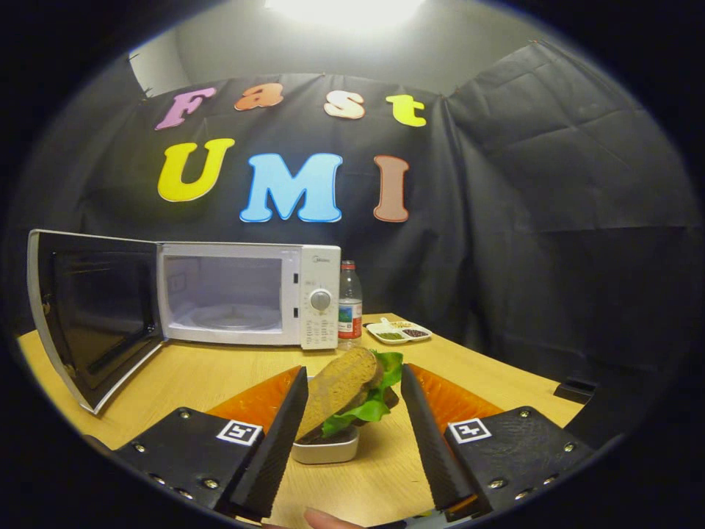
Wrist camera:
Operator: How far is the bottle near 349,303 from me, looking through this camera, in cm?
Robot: 50.5
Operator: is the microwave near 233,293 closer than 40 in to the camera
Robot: yes
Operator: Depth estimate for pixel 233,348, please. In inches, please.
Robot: 17.1
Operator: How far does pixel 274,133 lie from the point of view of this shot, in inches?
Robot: 30.2
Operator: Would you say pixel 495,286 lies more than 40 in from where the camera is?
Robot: no
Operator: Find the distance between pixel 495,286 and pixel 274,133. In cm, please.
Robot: 103.8
